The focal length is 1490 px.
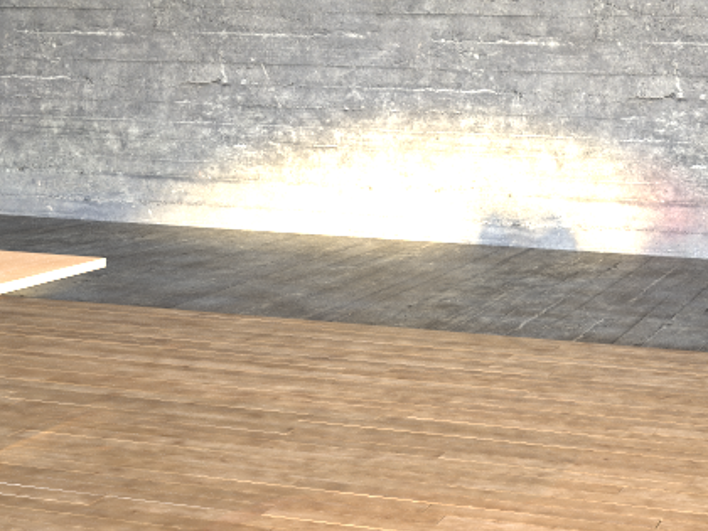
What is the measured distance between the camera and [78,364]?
5613 millimetres

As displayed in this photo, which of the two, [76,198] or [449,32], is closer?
[449,32]

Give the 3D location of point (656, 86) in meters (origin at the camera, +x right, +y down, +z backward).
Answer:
(1.79, -1.04, -8.67)

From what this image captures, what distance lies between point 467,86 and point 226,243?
1.74m

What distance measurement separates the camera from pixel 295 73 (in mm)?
9579

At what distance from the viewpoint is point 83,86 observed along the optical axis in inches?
402

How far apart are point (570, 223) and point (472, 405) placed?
13.7ft

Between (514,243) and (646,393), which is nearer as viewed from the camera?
(646,393)

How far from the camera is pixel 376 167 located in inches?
372

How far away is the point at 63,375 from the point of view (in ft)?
17.9

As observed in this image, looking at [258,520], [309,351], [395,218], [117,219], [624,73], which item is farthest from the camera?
[117,219]

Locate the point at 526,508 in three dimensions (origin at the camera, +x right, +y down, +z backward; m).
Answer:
(0.45, 0.62, -3.95)

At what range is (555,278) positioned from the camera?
797 cm

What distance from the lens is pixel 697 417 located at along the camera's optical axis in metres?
4.82

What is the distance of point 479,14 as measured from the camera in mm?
9043

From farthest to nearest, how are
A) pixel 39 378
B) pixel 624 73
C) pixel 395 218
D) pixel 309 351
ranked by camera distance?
pixel 395 218, pixel 624 73, pixel 309 351, pixel 39 378

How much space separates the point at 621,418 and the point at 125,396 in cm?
162

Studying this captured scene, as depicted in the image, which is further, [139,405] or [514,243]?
[514,243]

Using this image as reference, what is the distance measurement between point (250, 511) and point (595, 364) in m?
1.99

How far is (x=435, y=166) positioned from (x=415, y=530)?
18.5ft

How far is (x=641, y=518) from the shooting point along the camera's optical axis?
3.85 m

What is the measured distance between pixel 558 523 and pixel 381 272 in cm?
441

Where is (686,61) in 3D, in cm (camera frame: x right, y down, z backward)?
(195, -118, -858)
